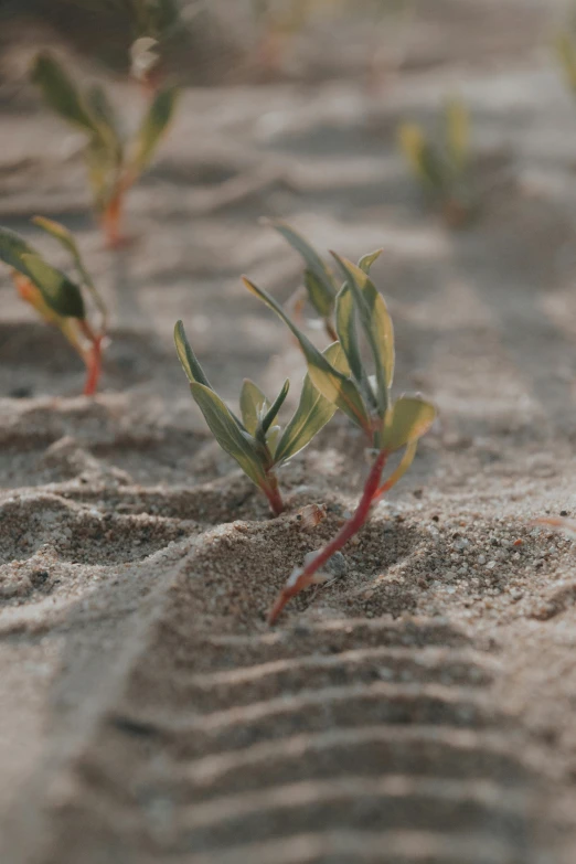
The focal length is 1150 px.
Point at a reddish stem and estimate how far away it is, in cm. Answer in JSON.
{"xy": [337, 541], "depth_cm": 22.1}
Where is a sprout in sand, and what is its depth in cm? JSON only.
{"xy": [356, 402], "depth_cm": 22.2}
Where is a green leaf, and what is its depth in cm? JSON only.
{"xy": [373, 327], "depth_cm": 22.1}
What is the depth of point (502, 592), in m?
0.228
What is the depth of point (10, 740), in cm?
19.0
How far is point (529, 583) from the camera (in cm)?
22.9
